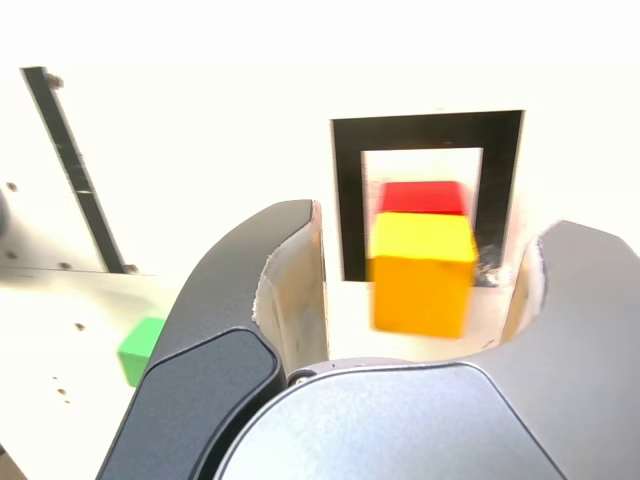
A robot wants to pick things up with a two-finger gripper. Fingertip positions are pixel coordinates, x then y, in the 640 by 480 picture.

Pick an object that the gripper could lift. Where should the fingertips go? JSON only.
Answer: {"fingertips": [[354, 255], [487, 261]]}

